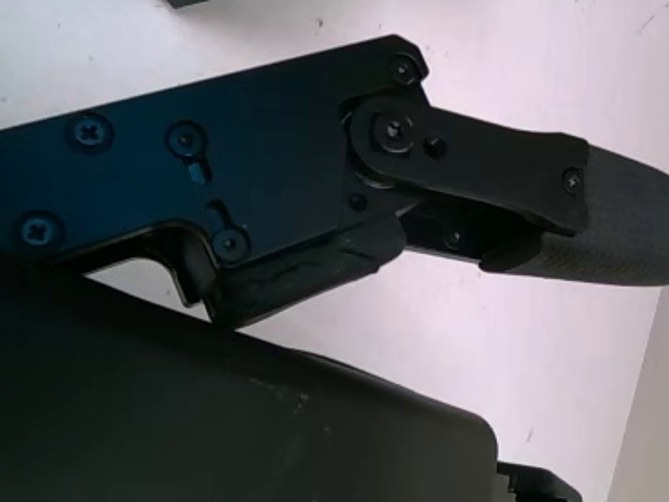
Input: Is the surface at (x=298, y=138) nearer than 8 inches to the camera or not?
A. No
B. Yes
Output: B.
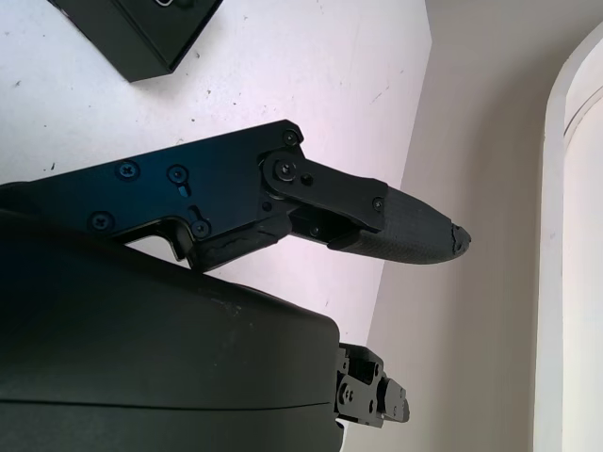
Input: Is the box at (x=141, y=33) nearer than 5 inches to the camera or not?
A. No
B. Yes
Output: A.
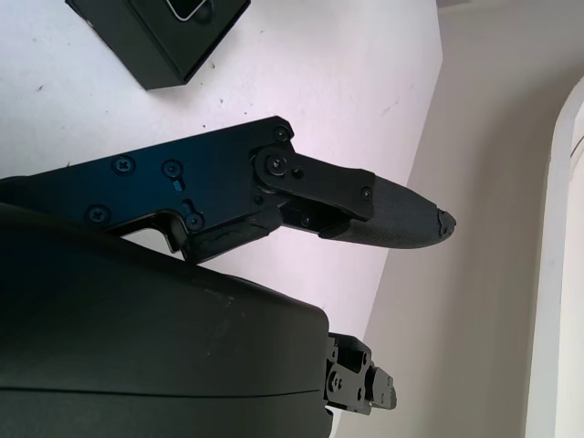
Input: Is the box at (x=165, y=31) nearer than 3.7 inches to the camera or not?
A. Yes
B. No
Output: B.
